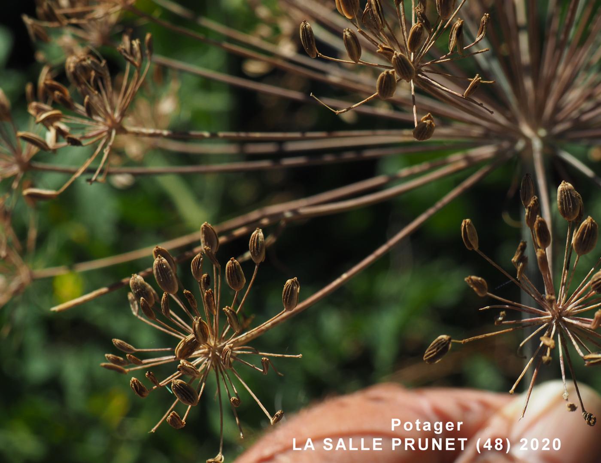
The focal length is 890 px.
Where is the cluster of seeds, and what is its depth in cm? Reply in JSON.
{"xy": [200, 330], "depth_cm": 10.1}
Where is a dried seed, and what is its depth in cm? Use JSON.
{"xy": [568, 201], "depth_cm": 9.8}
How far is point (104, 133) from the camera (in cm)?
12.2
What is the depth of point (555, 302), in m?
0.10
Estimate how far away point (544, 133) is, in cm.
13.3
